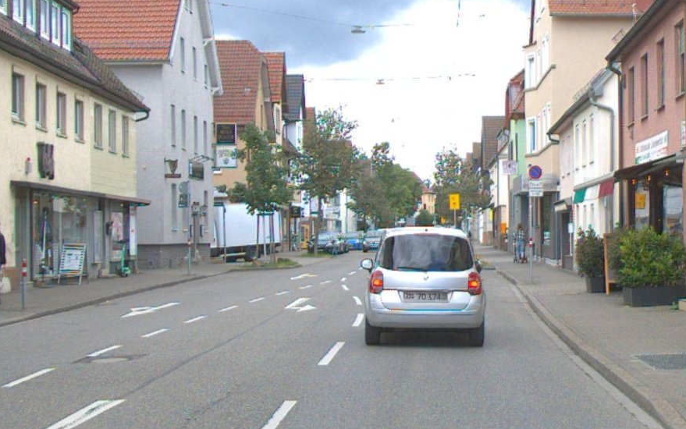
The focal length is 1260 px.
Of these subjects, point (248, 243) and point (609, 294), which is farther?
point (248, 243)

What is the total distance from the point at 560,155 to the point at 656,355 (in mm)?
34011

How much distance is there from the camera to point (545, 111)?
55.6 meters

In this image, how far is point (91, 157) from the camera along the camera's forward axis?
40496mm

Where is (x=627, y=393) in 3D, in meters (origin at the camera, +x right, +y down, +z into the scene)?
(2.77, 1.67, 12.12)

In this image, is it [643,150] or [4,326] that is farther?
[643,150]

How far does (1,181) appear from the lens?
3171 cm

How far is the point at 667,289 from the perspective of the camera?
23.4m

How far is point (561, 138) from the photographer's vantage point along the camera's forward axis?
4825cm

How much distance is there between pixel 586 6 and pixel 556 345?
3643 cm

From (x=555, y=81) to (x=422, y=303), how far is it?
36.9 metres

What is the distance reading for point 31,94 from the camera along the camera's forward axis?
34.2 metres

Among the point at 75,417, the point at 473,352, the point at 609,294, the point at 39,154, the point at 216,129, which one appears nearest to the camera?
the point at 75,417

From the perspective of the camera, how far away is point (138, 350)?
1690 cm

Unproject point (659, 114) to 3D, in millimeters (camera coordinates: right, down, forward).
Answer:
(6757, -2043, 26473)

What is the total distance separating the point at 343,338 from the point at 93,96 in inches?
950

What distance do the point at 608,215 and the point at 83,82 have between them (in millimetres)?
15878

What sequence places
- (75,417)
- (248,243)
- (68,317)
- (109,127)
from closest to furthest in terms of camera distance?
(75,417), (68,317), (109,127), (248,243)

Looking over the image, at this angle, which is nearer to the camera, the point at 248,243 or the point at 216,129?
the point at 216,129

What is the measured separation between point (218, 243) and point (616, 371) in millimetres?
54298

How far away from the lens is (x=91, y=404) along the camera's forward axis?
11601 millimetres

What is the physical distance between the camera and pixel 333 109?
261 ft

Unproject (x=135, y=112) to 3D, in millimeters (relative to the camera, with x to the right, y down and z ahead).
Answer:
(-7502, -3539, 46797)
